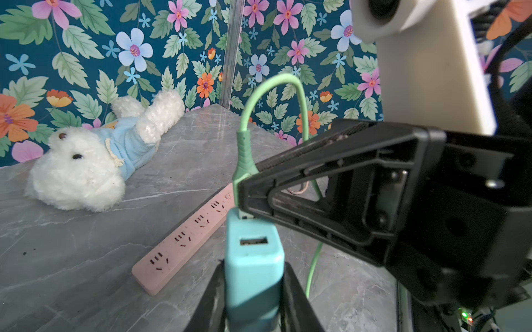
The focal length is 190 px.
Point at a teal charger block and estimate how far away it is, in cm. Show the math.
Pixel: (253, 247)
Endpoints: (224, 269), (283, 271)
Span in pixels = sqrt((283 - 224)**2 + (271 - 269)**2) = 59 px
Real span ~ 2.3 cm
Depth = focal length * real span / span in pixels = 190 * 2.3 / 59 = 7.4 cm
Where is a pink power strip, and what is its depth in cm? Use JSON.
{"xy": [154, 270], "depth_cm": 25.9}
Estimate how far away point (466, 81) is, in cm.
7.9
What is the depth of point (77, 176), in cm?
27.7
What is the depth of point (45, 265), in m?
0.25
